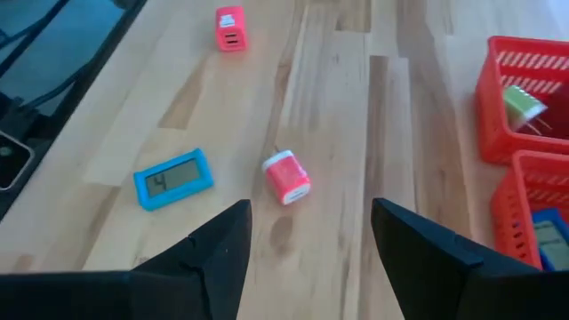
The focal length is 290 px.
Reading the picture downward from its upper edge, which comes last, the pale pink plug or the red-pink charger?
the pale pink plug
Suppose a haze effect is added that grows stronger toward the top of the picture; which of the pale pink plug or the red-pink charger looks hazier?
the red-pink charger
